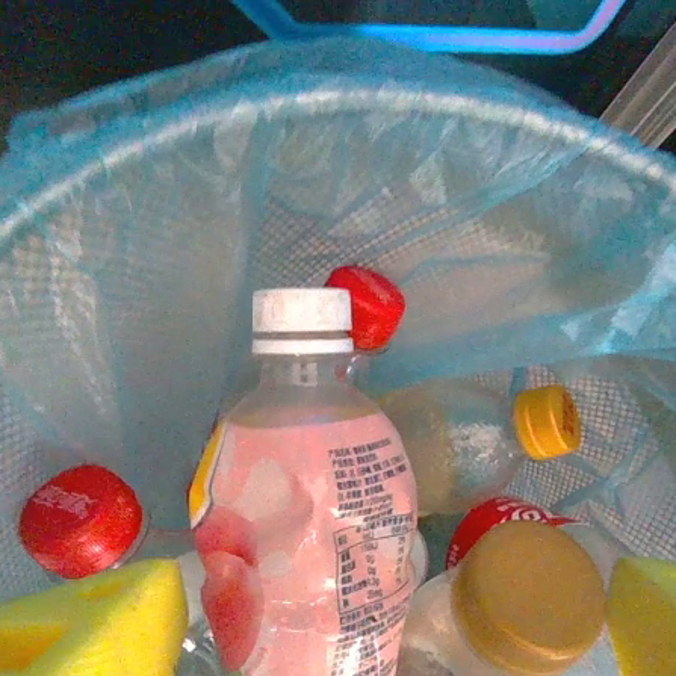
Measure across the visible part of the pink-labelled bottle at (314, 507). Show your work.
Actual size ≈ 6.5 cm
Edge pixels: (191, 507), (416, 507)
Size in pixels = 416 − 191 = 225 px
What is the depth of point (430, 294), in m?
0.216
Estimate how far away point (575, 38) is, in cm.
39.6
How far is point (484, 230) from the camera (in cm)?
19.2
